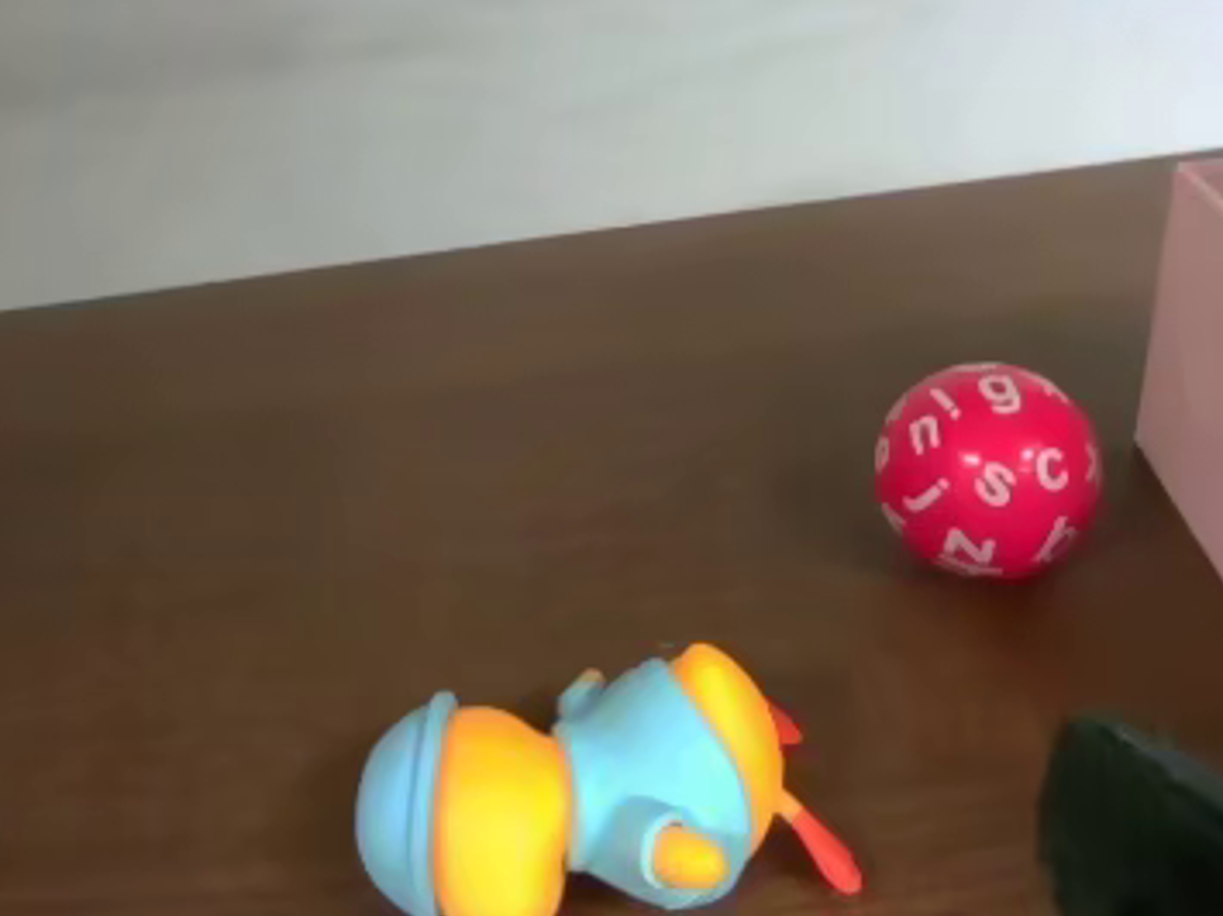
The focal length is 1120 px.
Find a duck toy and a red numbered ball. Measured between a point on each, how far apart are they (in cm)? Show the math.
Duck toy: at (635, 797), depth ≈ 24.9 cm
Red numbered ball: at (987, 445), depth ≈ 31.8 cm
Gap in the image plane ≈ 13.0 cm
Depth gap = 31.8 − 24.9 = 6.9 cm
Distance = √(gap in the image plane² + depth gap²) = √(13.0² + 6.9²) = 14.7 cm
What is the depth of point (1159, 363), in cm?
36.3
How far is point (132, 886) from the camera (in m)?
0.29
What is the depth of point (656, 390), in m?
0.47
